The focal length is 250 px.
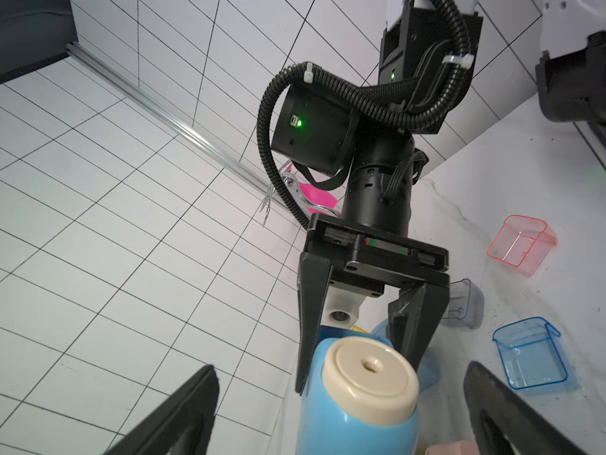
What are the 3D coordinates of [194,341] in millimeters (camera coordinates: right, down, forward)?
(-253, 253, 638)

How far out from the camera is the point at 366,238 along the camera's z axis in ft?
0.501

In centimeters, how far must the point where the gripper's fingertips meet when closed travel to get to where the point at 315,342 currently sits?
5.4

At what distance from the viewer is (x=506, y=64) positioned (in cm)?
44.2

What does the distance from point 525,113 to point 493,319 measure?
358 millimetres

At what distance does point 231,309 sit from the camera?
706 millimetres

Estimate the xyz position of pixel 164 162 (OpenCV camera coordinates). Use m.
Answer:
(-0.390, -0.172, 0.781)

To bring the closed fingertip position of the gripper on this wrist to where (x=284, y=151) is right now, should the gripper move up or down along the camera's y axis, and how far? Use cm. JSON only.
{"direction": "up", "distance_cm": 10.2}

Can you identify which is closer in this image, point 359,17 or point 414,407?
point 414,407

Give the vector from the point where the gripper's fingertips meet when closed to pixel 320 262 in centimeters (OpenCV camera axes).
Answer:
(0.0, -3.1, 5.7)

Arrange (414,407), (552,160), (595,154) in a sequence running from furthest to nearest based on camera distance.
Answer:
(552,160)
(595,154)
(414,407)

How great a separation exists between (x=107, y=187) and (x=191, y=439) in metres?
0.759

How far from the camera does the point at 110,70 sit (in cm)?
78.7

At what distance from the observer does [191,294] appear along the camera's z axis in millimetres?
676

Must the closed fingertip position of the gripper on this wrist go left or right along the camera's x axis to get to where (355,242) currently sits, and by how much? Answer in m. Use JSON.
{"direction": "right", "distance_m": 0.022}

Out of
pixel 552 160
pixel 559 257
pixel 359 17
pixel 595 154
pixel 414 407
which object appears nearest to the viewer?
pixel 414 407

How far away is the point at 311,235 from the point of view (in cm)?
15.7

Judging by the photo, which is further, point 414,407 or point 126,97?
point 126,97

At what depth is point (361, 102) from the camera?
6.48 inches

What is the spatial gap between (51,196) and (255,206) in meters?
0.463

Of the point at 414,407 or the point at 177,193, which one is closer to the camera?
the point at 414,407

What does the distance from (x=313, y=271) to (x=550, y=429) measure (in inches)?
4.38

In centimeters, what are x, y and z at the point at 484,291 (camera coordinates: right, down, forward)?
(24.0, 7.8, 31.1)

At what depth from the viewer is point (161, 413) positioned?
74 millimetres

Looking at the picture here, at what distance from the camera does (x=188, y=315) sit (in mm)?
654

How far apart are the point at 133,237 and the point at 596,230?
83.5 cm

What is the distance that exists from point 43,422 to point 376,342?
2.142ft
